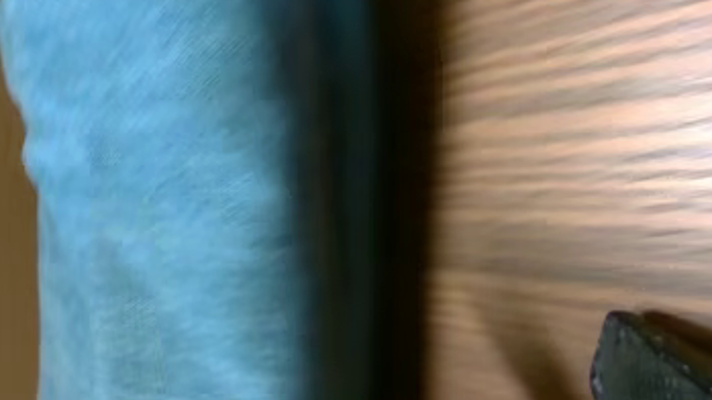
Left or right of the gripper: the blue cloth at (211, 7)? Left.
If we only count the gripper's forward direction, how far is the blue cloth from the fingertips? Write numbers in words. Four centimetres.
